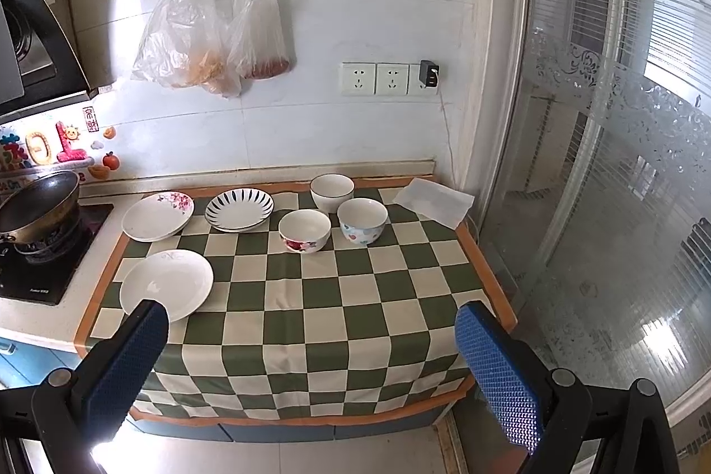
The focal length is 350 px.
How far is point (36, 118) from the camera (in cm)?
80.9
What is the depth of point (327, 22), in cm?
74.4
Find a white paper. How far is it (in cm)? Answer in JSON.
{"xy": [446, 206], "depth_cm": 86.3}
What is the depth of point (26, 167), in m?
0.91
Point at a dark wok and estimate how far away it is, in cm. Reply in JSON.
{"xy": [32, 211], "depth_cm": 77.5}
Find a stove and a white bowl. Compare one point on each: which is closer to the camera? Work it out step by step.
Stove: at (35, 272), depth ≈ 68.8 cm
White bowl: at (306, 231), depth ≈ 78.6 cm
Comparison: 68.8 < 78.6
Closer to the camera: stove
